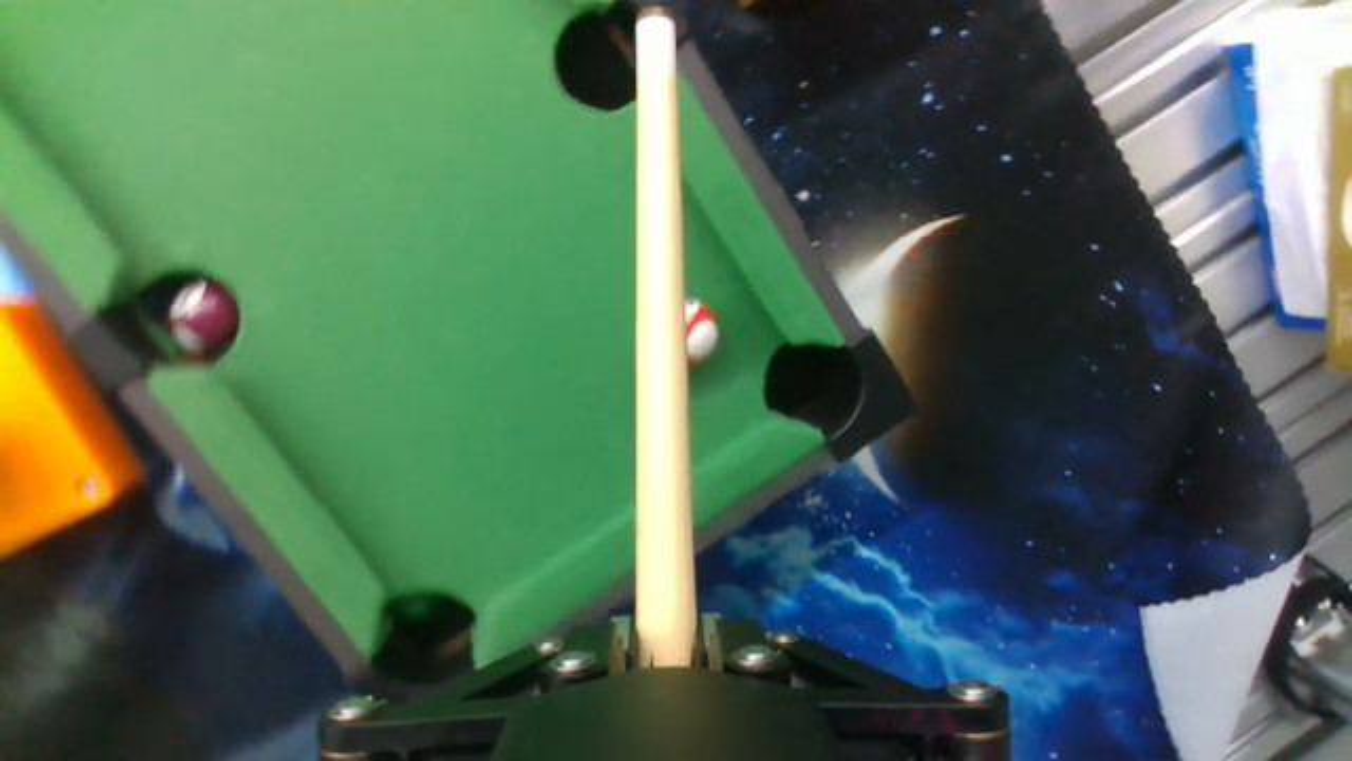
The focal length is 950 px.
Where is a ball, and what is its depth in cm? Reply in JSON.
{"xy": [702, 326], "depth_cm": 34.1}
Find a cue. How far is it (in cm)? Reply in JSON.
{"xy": [664, 521], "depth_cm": 16.9}
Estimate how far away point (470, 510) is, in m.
0.356
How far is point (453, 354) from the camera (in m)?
0.348
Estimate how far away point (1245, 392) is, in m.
0.473
